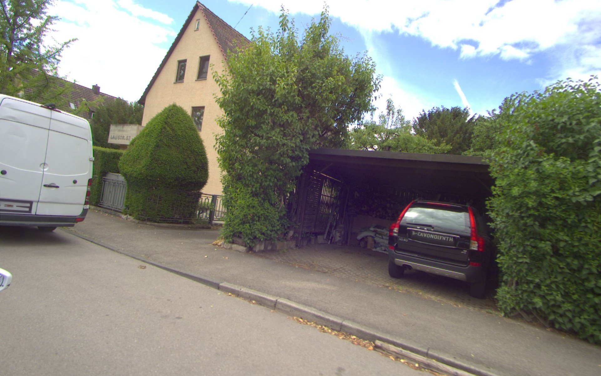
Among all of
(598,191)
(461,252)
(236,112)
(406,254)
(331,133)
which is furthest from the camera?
(331,133)

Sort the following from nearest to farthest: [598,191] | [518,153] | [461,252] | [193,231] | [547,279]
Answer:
[598,191]
[547,279]
[518,153]
[461,252]
[193,231]

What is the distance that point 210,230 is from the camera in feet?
36.3

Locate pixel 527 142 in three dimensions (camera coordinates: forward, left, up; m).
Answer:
(4.67, -3.42, 0.78)

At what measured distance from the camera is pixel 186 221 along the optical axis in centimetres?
1082

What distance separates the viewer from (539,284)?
4.43 meters

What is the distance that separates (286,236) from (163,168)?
426cm

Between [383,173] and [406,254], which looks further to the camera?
[383,173]

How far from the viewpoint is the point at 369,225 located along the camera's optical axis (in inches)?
440

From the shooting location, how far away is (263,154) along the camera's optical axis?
716 cm

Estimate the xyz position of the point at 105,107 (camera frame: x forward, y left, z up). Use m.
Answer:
(33.53, 21.37, 9.34)

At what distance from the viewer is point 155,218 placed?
9.70 meters

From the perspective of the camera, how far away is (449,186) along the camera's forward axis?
8.95 m

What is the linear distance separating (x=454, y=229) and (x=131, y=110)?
35545 millimetres

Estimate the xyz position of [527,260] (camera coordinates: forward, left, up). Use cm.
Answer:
(442, -322, -88)

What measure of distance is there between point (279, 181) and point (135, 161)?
16.2ft

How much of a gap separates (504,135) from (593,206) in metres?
1.92

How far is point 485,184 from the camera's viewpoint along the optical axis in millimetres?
7215

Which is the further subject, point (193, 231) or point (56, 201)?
point (193, 231)

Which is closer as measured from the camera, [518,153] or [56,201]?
[518,153]

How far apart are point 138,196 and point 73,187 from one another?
10.6ft

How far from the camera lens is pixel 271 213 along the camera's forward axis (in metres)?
7.59

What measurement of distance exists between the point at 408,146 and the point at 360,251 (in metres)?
4.59
